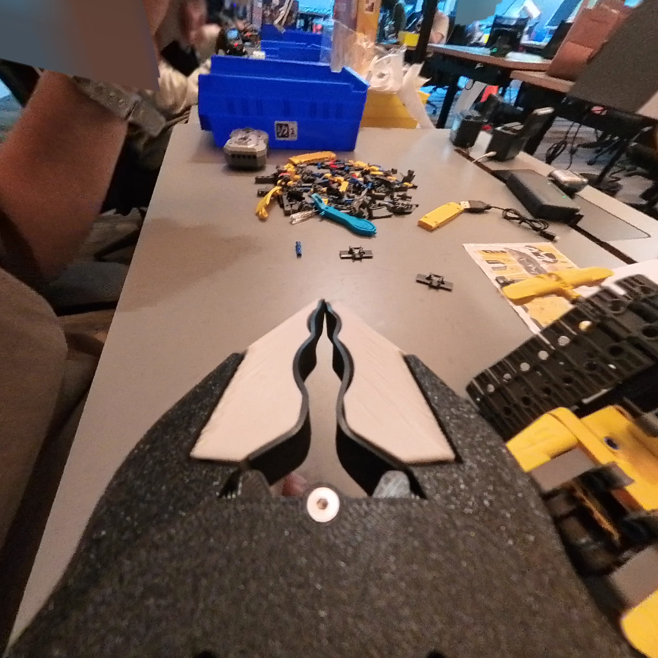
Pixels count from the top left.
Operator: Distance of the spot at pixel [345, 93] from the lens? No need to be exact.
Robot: 47cm
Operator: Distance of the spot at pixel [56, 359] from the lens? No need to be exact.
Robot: 19cm
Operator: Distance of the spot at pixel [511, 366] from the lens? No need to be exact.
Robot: 17cm
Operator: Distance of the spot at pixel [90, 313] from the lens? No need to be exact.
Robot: 35cm
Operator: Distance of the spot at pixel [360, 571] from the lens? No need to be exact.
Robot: 4cm
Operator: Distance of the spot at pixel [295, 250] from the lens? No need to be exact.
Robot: 32cm
